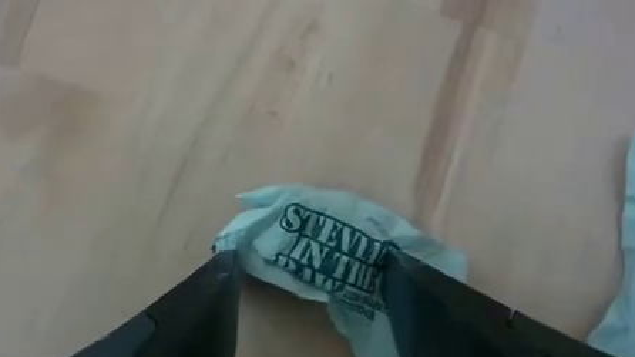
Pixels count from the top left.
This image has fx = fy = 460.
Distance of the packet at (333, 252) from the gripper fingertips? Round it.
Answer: The packet at (333, 252) is 1 centimeter away.
